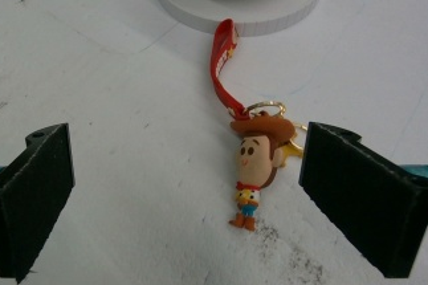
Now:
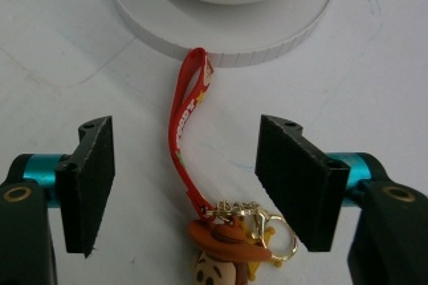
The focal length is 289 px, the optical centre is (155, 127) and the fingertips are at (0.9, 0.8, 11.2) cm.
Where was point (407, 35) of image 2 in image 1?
[385, 10]
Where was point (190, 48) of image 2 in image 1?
[220, 20]
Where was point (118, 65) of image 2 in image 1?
[168, 39]
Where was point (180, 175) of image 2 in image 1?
[218, 89]
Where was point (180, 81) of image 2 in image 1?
[215, 43]
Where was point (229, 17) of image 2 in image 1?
[247, 1]
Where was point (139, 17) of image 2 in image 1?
[180, 4]
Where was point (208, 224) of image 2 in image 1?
[245, 120]
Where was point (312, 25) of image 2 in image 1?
[310, 2]
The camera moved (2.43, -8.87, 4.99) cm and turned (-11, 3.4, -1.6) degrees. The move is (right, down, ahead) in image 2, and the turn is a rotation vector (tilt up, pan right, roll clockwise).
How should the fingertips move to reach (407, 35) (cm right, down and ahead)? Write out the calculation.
Match in image 1: (385, 10)
Lens distortion: small
With the camera's turn undone = (385, 10) rotated by (11, -3.4, 1.6) degrees = (383, -46)
Shift in y = -46 − 35 = -81 px
Pixels from centre = -46 − 127 = -173 px
Depth = (focal length × move down − pixels from centre × move ahead) ÷ shift = (289 × (-8.87) − (-173) × 4.99) ÷ (-81) = (-2563.43 − (-863.27)) ÷ (-81) = -1700.16 ÷ (-81) = 21.0 cm
Right of the camera ≈ 18.5 cm
Down from the camera ≈ -6.8 cm
Offset = (right, down, depth) − fingertips = (18.5, -6.8, 21.0) − (0.9, 0.8, 11.2) = (17.6, -7.6, 9.8) cm
Between the fingers? no
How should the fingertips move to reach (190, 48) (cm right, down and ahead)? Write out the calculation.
Match in image 1: (220, 20)
Lens distortion: small
With the camera's turn undone = (220, 20) rotated by (11, -3.4, 1.6) degrees = (212, -45)
Shift in y = -45 − 48 = -93 px
Pixels from centre = -45 − 127 = -172 px
Depth = (focal length × move down − pixels from centre × move ahead) ÷ shift = (289 × (-8.87) − (-172) × 4.99) ÷ (-93) = (-2563.43 − (-858.28)) ÷ (-93) = -1705.15 ÷ (-93) = 18.3 cm
Right of the camera = (x − centre x) × depth ÷ focal length = (190 − 155) × 18.3 ÷ 289 = 2.2 cm
Down from the camera = (y − centre y) × depth ÷ focal length = (48 − 127) × 18.3 ÷ 289 = -5.0 cm
Offset = (right, down, depth) − fingertips = (2.2, -5.0, 18.3) − (0.9, 0.8, 11.2) = (1.3, -5.8, 7.1) cm
Between the fingers? no
